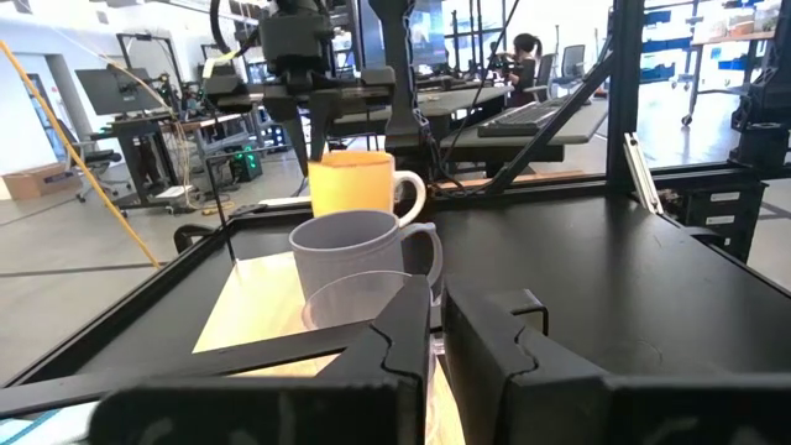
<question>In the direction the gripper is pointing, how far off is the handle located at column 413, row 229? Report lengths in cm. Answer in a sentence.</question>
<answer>The handle located at column 413, row 229 lies ahead of the gripper tips, along the gripper axis, by 21.4 cm.</answer>
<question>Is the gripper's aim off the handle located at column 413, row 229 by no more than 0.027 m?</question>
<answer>nope</answer>
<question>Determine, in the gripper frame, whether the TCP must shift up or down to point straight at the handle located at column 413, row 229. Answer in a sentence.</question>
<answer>For pointing at the handle located at column 413, row 229, the required vertical shift in gripper coordinates is down.</answer>
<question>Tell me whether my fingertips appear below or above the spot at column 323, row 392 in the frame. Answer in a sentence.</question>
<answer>In the frame, the fingertips are above the spot at column 323, row 392.</answer>
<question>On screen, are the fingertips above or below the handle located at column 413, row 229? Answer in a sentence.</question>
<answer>The fingertips appear below the handle located at column 413, row 229 in the frame.</answer>
